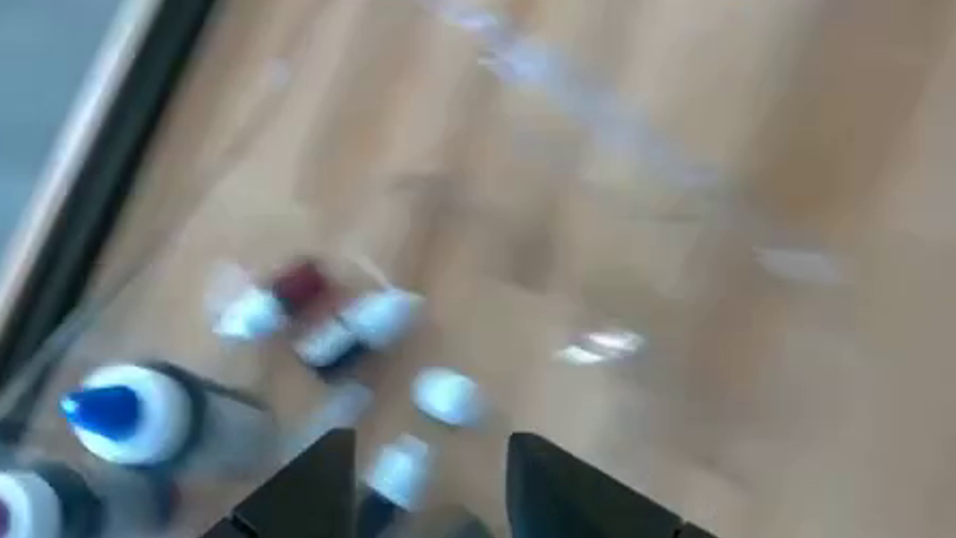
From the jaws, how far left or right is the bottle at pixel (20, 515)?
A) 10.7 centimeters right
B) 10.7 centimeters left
B
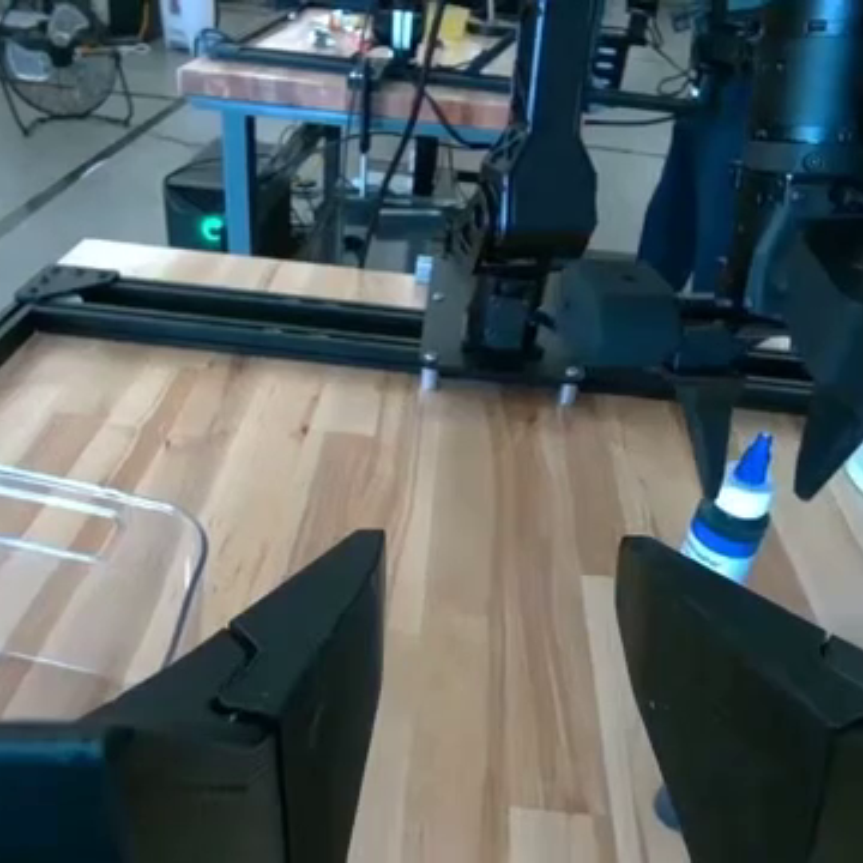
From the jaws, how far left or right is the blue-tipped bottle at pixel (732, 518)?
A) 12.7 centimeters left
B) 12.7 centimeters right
B
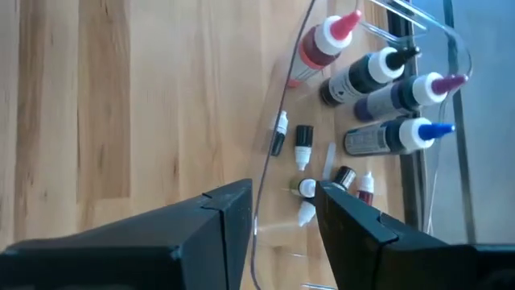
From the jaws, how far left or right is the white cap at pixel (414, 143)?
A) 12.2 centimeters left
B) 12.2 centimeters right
B
